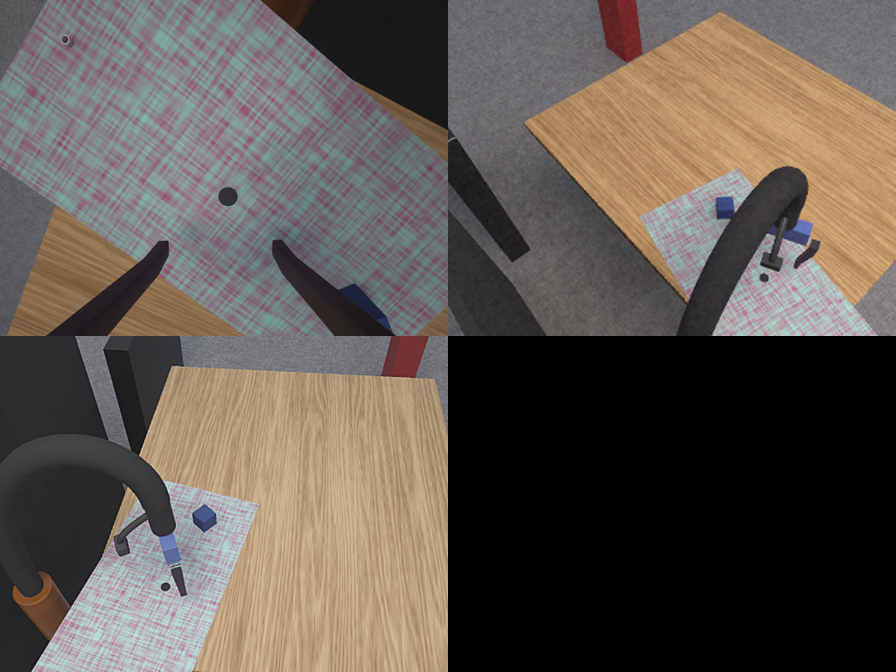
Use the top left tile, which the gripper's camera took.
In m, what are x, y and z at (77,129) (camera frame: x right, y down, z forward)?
(-0.165, -0.044, 0.191)

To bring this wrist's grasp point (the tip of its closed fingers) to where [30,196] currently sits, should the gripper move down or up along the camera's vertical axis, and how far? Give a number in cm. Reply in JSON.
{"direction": "down", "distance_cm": 10.2}

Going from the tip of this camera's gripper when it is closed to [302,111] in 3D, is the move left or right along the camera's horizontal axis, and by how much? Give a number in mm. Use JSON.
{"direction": "right", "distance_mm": 89}

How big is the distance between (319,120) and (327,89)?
0.111ft

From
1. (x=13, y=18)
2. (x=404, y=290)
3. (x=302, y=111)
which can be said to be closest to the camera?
(x=302, y=111)

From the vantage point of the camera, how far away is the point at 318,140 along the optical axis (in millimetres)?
191

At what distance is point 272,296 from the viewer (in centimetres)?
21.4

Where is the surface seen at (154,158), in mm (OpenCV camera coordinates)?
(-80, -11, 195)

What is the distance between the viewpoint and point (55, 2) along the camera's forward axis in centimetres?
17.6

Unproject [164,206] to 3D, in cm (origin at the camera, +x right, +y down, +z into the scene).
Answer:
(-7.1, 4.5, 20.1)

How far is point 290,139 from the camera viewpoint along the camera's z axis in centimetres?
19.1

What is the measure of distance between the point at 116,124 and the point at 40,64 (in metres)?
0.100

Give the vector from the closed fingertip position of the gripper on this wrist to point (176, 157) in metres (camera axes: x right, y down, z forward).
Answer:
(-0.051, -0.085, 0.039)

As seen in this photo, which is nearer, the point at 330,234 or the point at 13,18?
the point at 330,234

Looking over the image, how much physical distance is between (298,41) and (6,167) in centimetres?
35.6

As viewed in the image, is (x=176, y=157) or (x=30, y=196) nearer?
(x=176, y=157)

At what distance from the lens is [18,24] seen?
0.912 meters

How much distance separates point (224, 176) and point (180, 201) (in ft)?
0.191

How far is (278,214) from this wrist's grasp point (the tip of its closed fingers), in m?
0.084

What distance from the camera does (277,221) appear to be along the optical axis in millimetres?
202

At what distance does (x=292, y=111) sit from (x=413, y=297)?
27.8cm

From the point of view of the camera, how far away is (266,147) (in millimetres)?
192

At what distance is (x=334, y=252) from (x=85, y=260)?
0.306 meters

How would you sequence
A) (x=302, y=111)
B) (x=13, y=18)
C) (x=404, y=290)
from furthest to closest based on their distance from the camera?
(x=13, y=18) > (x=404, y=290) > (x=302, y=111)

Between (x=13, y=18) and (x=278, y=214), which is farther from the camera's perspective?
(x=13, y=18)

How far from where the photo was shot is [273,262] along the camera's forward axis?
20.9 centimetres

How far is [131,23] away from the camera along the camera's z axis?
178 millimetres
